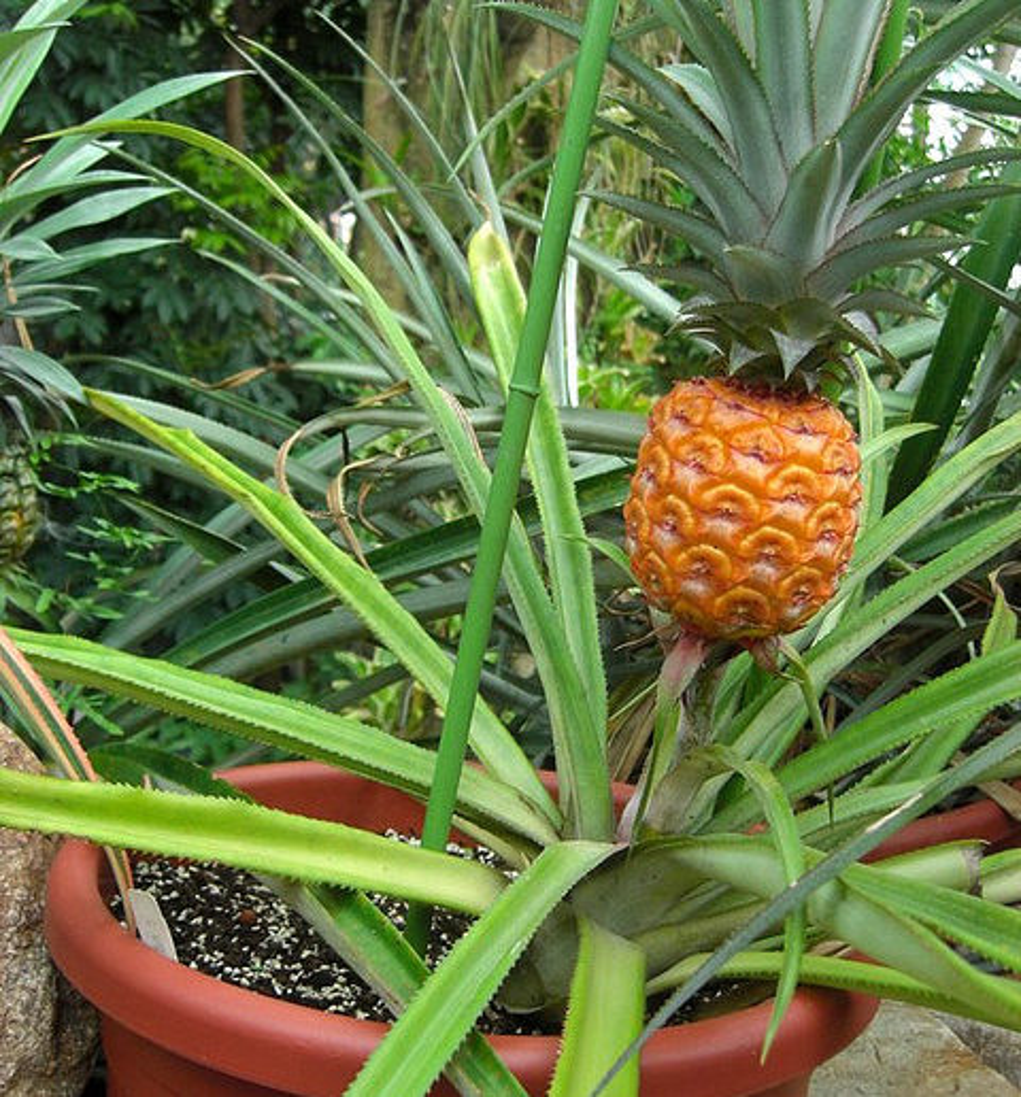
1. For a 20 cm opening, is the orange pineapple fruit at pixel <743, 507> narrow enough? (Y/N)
Y
